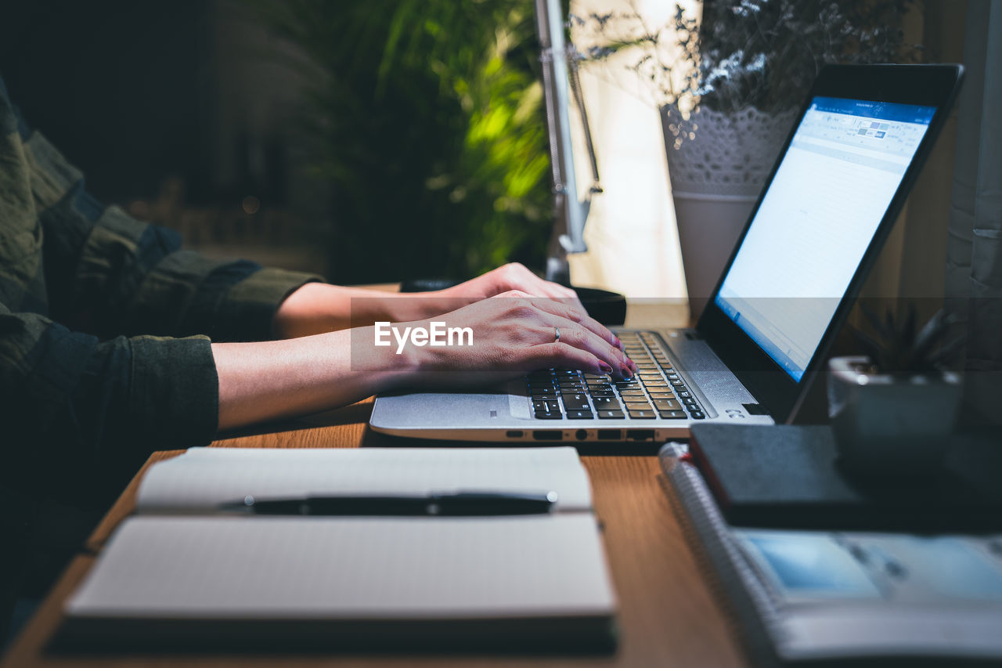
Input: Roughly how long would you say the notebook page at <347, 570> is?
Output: Approximately 20.0 cm.
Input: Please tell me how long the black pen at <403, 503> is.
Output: Approximately 14.5 cm.
